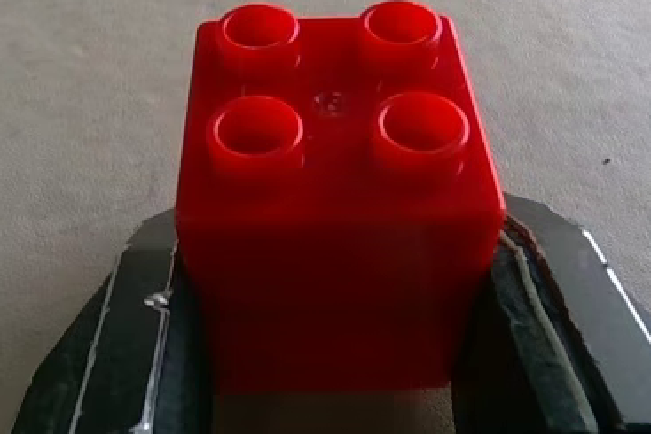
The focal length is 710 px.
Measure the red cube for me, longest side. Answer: 4.4 cm.
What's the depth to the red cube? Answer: 6.7 cm.
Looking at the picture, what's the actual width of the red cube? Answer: 3.1 cm.
